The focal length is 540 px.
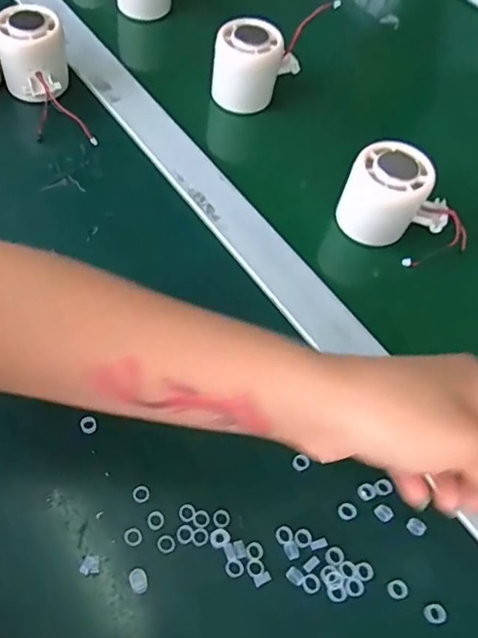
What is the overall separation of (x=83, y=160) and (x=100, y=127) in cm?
3.3

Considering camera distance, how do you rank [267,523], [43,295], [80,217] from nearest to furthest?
[43,295] < [267,523] < [80,217]

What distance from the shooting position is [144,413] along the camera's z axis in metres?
0.251

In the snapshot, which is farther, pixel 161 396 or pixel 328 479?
pixel 328 479

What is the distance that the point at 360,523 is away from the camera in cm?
31.6

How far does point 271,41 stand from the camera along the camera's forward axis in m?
0.478

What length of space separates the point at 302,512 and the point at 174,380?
0.135 metres

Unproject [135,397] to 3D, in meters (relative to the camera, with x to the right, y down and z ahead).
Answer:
(-0.047, 0.036, 0.238)

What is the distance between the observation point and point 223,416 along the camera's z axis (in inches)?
9.61

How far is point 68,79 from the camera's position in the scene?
1.599 feet

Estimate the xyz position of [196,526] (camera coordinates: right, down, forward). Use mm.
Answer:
(-25, 118, 300)

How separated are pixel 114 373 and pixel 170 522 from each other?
114 millimetres

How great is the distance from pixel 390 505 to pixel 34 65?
1.386 feet

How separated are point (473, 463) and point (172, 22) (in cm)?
54.3

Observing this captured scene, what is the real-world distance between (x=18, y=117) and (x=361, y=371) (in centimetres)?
40.1

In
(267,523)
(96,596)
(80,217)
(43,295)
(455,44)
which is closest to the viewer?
(43,295)

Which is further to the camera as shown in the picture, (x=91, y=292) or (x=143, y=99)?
(x=143, y=99)

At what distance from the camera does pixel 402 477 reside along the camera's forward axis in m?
0.298

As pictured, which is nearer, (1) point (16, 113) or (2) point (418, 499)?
(2) point (418, 499)

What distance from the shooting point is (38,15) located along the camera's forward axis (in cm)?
44.0

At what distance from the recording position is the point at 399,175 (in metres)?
0.409

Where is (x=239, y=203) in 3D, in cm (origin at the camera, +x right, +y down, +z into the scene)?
(-0.2, -8.9, 44.1)

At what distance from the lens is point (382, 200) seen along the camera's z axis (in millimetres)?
404
